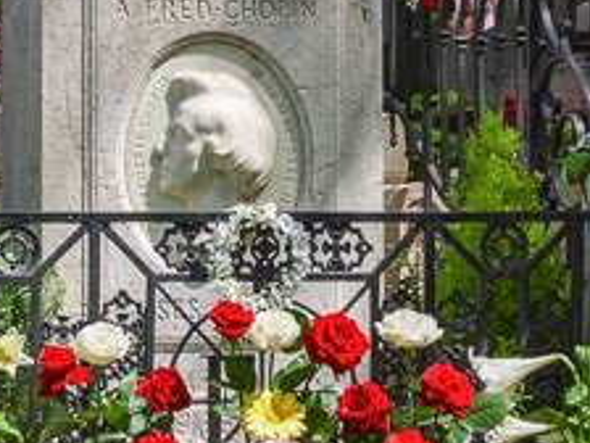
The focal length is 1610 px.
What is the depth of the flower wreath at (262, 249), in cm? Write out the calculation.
Endpoints: (202, 256), (309, 256)
True size ≈ 27.6 cm
Size in the image = 309 - 202 = 107 px
Distance from the camera = focal length * true size / size in the image = 1610 * 27.6 / 107 = 415.3 cm
